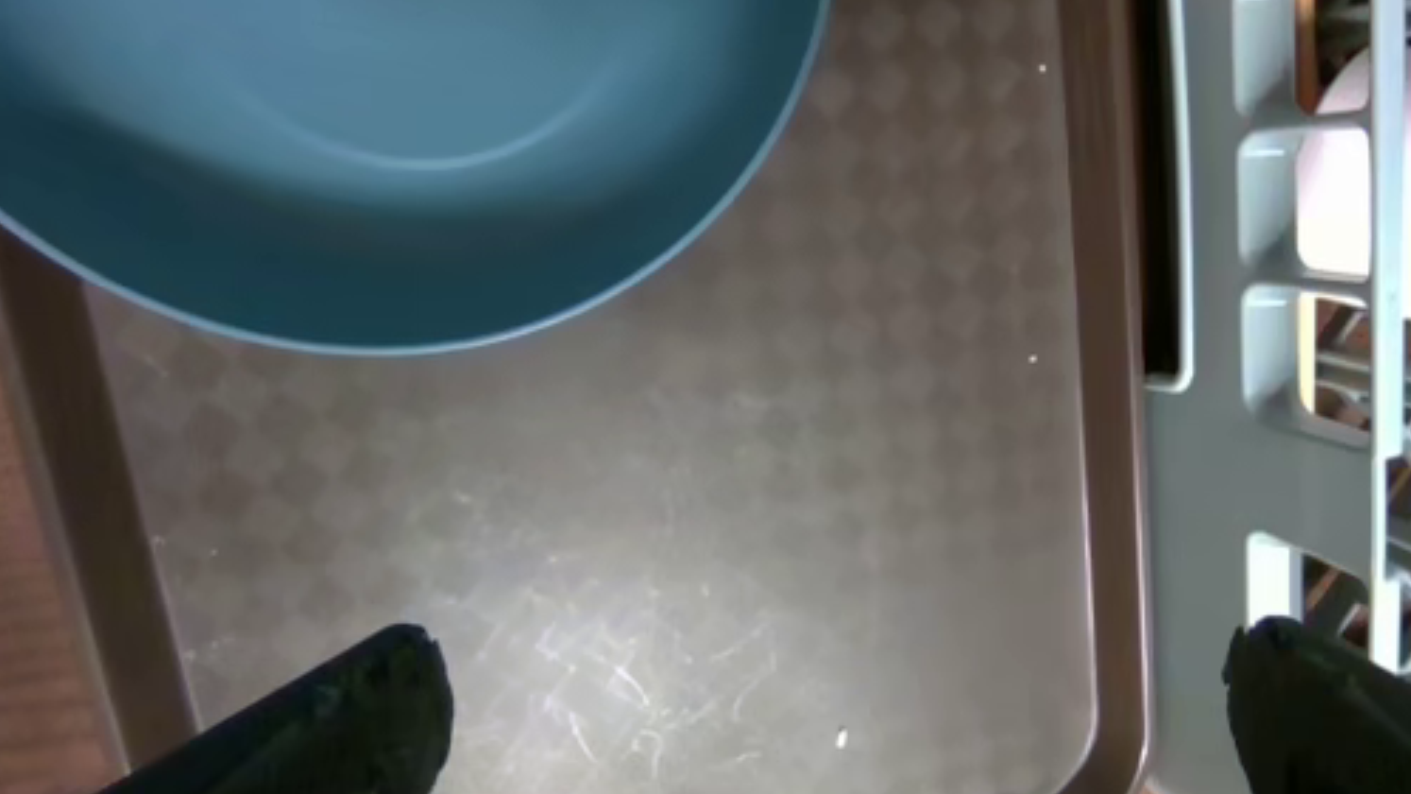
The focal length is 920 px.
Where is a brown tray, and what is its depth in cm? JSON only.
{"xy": [740, 511], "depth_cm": 28.0}
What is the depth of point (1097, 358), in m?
0.30
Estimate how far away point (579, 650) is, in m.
0.28
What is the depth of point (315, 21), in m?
0.23
